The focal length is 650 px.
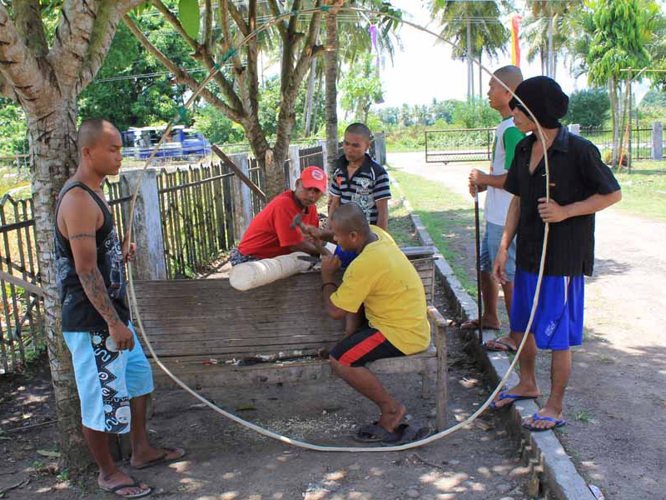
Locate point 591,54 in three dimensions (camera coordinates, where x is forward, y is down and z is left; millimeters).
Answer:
(22707, -6764, -8956)

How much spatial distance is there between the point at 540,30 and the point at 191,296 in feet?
165

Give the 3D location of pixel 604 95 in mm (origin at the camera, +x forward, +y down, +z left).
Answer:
(50112, -11807, -20782)

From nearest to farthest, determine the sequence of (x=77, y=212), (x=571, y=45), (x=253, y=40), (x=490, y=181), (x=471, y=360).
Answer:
(x=77, y=212), (x=490, y=181), (x=471, y=360), (x=253, y=40), (x=571, y=45)

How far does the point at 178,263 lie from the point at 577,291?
19.0ft

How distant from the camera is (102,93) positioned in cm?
4113

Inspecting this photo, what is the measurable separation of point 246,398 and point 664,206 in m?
11.4

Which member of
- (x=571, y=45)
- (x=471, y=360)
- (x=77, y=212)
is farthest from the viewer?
(x=571, y=45)

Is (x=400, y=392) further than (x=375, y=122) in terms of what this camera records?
No

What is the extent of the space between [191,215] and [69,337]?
5577 mm

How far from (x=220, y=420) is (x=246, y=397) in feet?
1.49

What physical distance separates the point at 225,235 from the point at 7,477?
6.81m

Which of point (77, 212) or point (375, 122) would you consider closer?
point (77, 212)

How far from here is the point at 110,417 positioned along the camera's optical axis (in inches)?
136

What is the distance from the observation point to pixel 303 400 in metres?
4.92

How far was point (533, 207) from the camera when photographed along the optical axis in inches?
153

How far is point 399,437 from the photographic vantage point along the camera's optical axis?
405 centimetres

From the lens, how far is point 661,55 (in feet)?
92.6

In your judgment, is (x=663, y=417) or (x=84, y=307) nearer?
(x=84, y=307)

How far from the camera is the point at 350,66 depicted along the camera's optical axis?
4322 centimetres

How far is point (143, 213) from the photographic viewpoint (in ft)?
23.9

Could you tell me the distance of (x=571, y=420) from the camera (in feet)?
13.3

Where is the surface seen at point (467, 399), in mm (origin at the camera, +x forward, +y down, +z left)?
(4816, 1099, -989)
